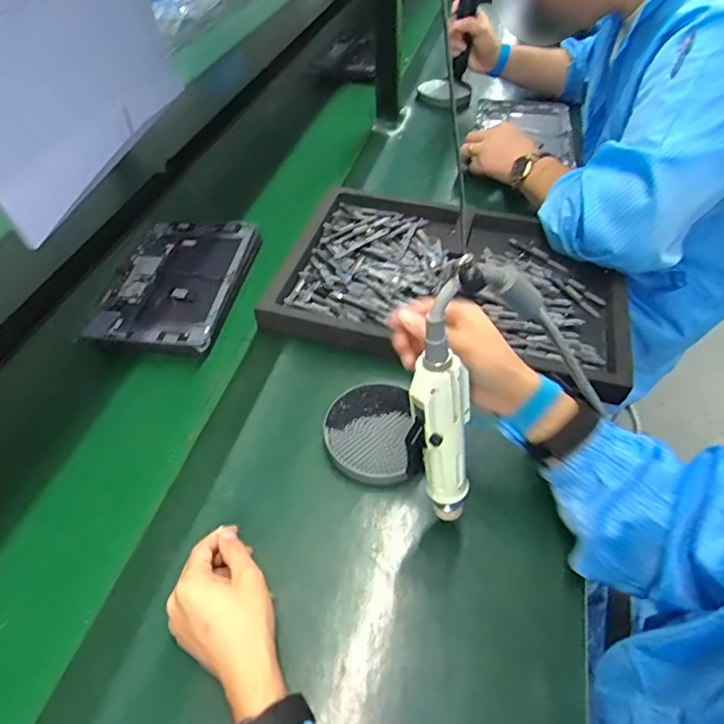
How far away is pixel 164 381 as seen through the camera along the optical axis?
1.992ft

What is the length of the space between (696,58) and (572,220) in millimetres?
200

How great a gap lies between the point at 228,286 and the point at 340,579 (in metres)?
0.407

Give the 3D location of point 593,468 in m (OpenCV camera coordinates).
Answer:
(0.185, 0.086, 0.413)

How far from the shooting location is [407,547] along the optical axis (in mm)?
459

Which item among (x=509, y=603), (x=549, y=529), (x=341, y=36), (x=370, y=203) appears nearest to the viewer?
(x=509, y=603)

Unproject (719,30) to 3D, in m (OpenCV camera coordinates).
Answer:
(0.378, -0.351, 0.546)

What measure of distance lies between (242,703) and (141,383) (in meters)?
0.376

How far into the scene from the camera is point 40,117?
2.068 feet

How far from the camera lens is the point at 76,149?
0.680 metres

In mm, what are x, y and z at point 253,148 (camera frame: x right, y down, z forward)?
(-372, -730, 1767)

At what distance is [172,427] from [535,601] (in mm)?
404

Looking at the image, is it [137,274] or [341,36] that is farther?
[341,36]

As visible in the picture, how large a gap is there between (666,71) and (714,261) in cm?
33.3

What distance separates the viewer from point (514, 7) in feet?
4.935

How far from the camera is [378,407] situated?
0.551 metres

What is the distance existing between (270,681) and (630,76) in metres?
0.749

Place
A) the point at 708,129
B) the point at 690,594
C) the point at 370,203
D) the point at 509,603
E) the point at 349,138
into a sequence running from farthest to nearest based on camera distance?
the point at 349,138, the point at 370,203, the point at 708,129, the point at 509,603, the point at 690,594

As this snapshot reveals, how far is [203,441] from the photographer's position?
1.810 feet

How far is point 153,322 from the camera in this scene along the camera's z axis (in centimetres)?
64.4

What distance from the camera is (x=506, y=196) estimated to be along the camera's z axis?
0.846 m

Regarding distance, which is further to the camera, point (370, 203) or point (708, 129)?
point (370, 203)

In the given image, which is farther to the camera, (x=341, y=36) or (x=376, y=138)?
(x=341, y=36)
